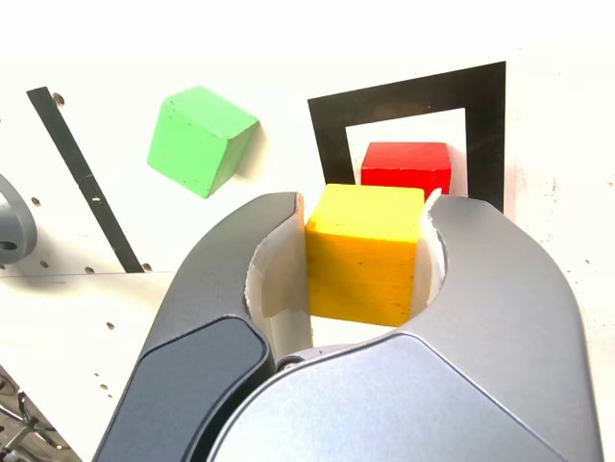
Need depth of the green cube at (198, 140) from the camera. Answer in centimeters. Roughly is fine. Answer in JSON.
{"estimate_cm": 19}
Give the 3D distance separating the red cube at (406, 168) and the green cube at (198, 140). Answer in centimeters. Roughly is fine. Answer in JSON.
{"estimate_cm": 10}
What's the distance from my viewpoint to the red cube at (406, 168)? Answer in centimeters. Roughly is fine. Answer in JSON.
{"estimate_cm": 17}
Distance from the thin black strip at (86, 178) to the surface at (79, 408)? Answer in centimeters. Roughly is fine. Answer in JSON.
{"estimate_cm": 36}
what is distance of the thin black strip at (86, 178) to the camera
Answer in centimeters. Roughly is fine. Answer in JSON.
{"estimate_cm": 28}
